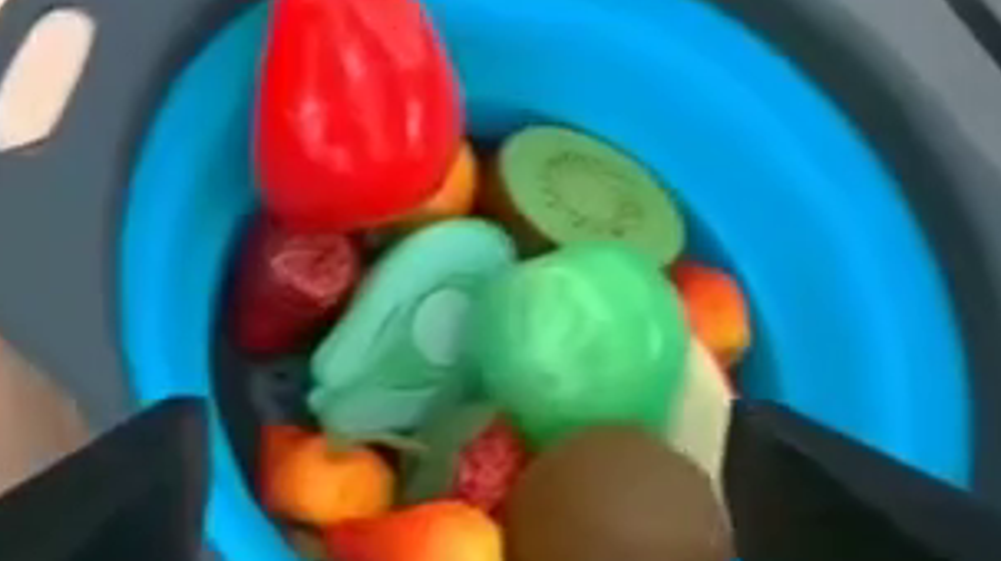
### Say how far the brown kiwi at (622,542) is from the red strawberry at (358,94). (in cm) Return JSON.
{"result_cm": 10.5}

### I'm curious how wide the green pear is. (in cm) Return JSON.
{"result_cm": 4.7}

